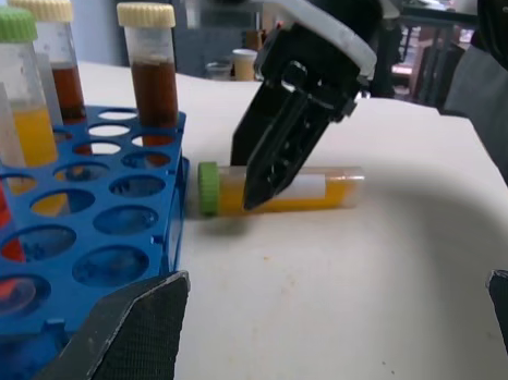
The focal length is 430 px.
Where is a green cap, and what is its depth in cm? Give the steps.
Position in the image: (207, 170)
Edges: (208, 162), (208, 215)
Apparent size = 215 − 162 = 53 px
Real size ≈ 3.5 cm
Depth = focal length × real size / apparent size = 430 × 3.5 / 53 = 28.4 cm
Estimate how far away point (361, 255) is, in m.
0.272
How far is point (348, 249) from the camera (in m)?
0.276
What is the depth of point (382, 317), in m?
0.224
